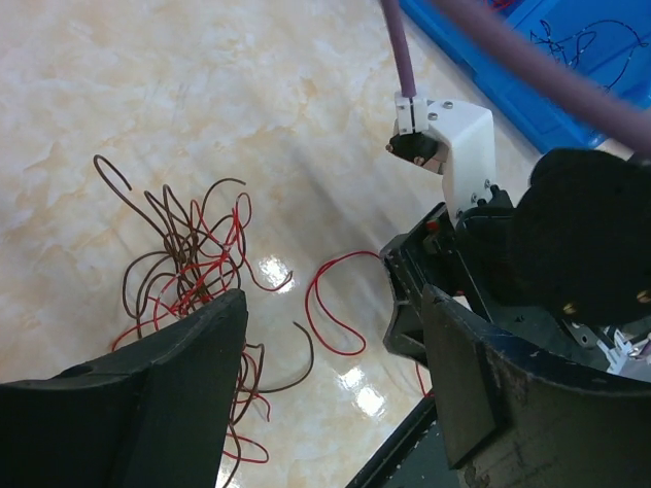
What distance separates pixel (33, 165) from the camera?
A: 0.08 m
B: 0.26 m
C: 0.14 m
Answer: B: 0.26 m
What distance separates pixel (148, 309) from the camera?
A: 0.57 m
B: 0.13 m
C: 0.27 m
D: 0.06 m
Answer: C: 0.27 m
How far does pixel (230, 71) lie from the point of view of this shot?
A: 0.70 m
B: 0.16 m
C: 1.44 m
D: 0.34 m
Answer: D: 0.34 m
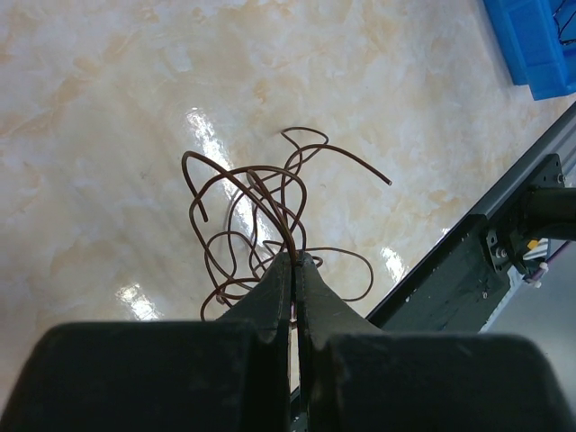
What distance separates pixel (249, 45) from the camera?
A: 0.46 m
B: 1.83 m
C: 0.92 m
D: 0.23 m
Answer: D: 0.23 m
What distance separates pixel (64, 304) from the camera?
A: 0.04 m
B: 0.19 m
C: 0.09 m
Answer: B: 0.19 m
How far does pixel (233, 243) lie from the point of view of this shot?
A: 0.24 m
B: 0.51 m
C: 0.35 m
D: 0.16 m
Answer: A: 0.24 m
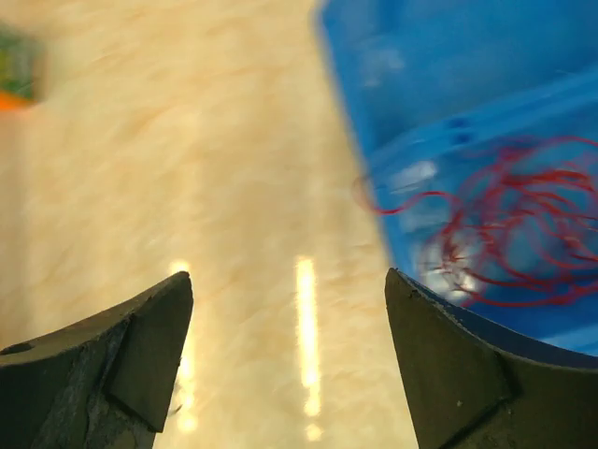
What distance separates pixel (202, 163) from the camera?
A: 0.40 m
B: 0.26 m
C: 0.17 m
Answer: A: 0.40 m
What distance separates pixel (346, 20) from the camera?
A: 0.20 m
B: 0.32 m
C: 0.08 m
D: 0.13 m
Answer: B: 0.32 m
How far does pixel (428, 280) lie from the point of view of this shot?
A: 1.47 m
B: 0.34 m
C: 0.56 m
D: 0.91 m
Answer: B: 0.34 m
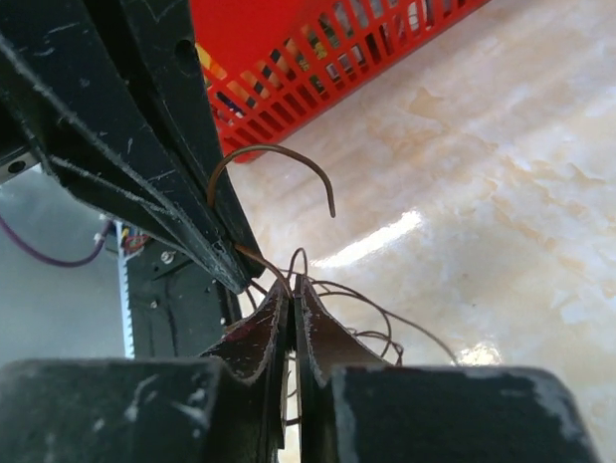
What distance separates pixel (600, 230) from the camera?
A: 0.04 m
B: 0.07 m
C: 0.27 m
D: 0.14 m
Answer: C: 0.27 m
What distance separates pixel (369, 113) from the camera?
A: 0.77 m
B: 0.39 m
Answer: B: 0.39 m
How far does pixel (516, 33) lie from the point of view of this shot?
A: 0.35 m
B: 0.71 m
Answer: A: 0.35 m
